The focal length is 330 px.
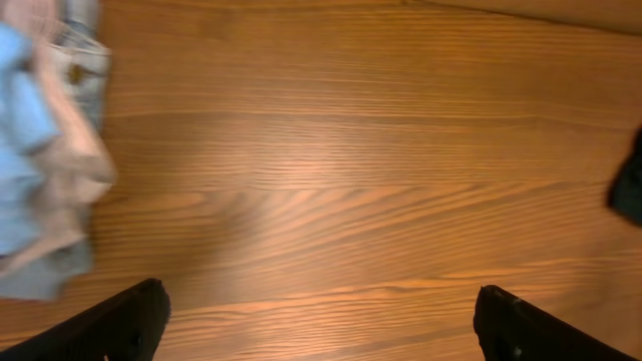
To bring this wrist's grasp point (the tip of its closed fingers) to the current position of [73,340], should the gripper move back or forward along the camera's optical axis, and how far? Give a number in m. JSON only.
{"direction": "back", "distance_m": 0.035}

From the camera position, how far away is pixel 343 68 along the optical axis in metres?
0.408

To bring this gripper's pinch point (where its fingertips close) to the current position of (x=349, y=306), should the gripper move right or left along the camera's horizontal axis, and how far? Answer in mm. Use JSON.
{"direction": "right", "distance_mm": 34}

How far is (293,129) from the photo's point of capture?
0.386 meters

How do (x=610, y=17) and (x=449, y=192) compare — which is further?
(x=610, y=17)

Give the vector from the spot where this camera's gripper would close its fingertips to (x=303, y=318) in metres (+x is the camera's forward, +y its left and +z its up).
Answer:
(0.284, 0.022, -0.126)

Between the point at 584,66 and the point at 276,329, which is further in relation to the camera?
the point at 584,66

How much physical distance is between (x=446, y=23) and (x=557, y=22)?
21.6 cm

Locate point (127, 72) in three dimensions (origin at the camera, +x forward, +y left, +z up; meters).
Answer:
(0.336, 0.203, 0.113)

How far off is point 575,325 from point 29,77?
0.728 metres

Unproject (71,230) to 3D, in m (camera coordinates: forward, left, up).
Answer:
(0.249, 0.194, -0.038)

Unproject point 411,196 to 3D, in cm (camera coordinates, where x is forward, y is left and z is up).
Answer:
(42.8, -11.7, -1.9)

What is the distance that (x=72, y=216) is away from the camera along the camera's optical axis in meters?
0.249

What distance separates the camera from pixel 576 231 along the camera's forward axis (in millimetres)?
513

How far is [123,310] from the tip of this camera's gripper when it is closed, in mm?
50

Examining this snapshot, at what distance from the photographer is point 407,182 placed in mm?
427

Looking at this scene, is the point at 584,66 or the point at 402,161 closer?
the point at 402,161

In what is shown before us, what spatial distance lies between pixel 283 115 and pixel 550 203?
0.429 metres

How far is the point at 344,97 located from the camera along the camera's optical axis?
407 millimetres

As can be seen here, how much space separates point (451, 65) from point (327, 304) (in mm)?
363

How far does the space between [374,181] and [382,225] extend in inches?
2.24

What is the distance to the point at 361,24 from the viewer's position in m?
0.418

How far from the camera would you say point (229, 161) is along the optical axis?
14.27 inches

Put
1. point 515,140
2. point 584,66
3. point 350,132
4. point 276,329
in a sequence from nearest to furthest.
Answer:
1. point 276,329
2. point 350,132
3. point 515,140
4. point 584,66

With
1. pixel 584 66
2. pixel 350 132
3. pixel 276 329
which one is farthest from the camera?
pixel 584 66

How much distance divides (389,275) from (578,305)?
34.0 cm

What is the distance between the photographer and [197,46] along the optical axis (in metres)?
0.358
